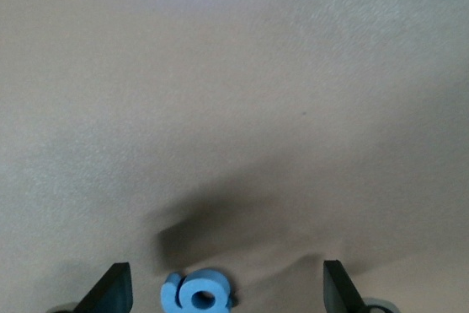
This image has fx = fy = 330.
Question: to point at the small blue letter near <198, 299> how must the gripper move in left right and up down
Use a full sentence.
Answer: The gripper is lined up with the small blue letter near <198, 299> once it moves 0.6 in to the left and 0.6 in down.

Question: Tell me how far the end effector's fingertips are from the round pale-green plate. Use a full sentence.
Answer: I don't see any round pale-green plate in this image.

